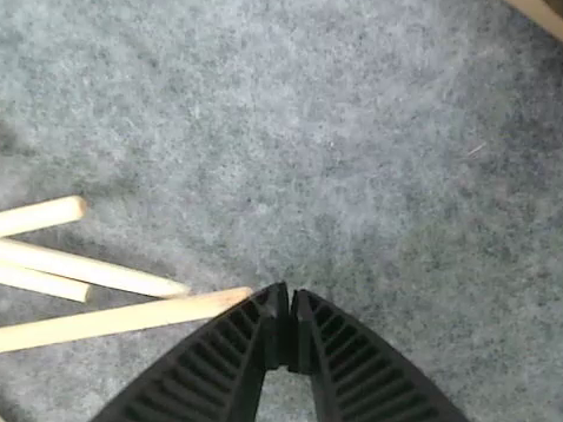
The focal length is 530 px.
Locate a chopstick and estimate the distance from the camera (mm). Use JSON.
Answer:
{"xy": [94, 324], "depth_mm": 135}

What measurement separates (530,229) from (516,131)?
0.083ft

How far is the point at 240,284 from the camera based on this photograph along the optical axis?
13.7cm

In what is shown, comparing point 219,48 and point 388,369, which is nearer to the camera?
point 388,369

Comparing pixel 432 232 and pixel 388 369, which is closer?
pixel 388 369

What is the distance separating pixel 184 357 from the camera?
0.102 meters

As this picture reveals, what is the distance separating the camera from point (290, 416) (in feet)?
0.436

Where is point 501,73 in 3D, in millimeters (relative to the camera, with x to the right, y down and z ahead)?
(57, -36, 135)

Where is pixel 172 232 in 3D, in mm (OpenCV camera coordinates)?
(-28, 6, 141)

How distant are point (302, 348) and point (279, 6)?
0.090 m

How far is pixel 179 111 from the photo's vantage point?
5.68 inches

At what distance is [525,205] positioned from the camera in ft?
0.429

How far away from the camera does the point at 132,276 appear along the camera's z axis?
137 mm

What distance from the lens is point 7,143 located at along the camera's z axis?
148mm

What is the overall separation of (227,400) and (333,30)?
0.321 ft

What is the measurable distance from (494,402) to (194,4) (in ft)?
0.425

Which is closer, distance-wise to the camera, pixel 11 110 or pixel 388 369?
pixel 388 369

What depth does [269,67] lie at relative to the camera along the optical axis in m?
0.143
